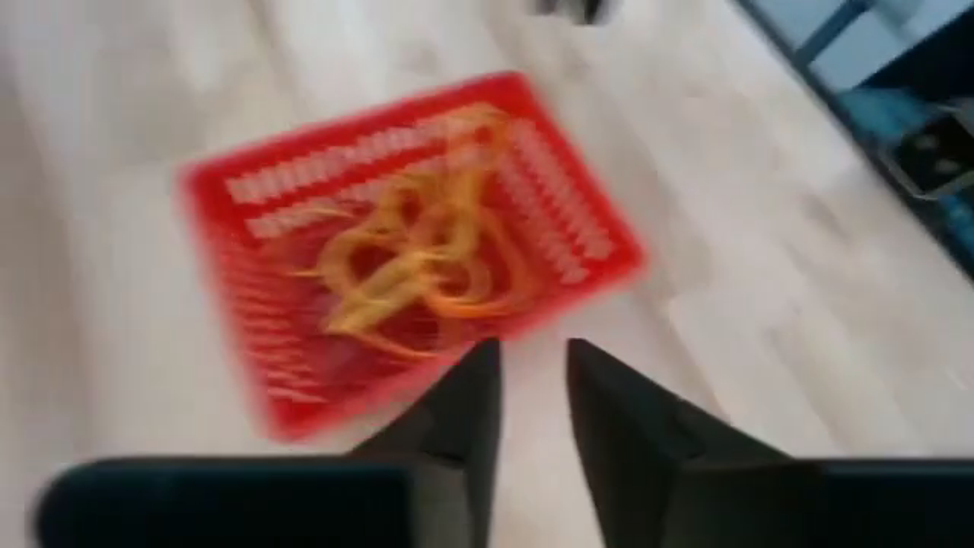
### What's the lateral misalignment of the basket at (405,242) relative to the jaws?
left: 0.052m

### If the end effector travels 0.2m straight along where it's pointed, does it stop short of the basket at (405,242)? (yes/no)
no

